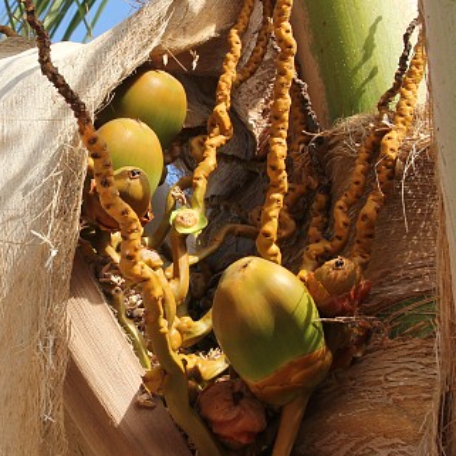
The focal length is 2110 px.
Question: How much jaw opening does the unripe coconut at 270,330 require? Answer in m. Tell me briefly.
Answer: 0.09 meters or so.

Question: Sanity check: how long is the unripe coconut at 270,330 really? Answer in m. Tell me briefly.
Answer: 0.13 meters, roughly.

